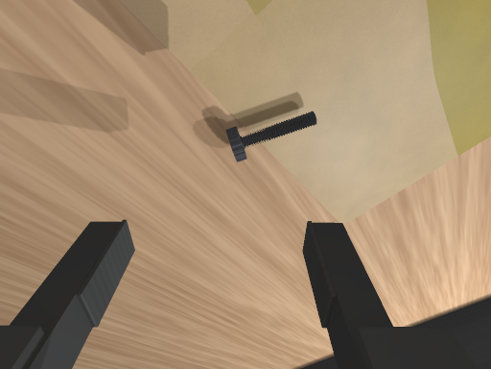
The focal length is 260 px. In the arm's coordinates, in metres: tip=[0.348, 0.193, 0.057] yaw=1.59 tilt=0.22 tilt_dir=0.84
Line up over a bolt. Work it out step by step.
Bolt: at (267, 134)
Where the gripper would land: (208, 144)
Error right in the picture ≈ 0.032 m
Error up in the picture ≈ 0.011 m
Picture right, in the arm's axes = (cos(yaw), sin(yaw)) = (cos(1.59), sin(1.59)) = (-0.019, 1.000)
Picture up, in the arm's axes = (-sin(yaw), cos(yaw)) = (-1.000, -0.019)
Move = error right × picture right + error up × picture up = 0.032 × (-0.019, 1.000) + 0.011 × (-1.000, -0.019) = (-0.012, 0.032) m
Target = tip + move = (0.348, 0.193) + (-0.012, 0.032) = (0.336, 0.225) m
Distance to move = √((-0.012)² + 0.032²) = 0.034 m
Lined up already (within 0.02 m)? 0.034 ≥ 0.02, so no
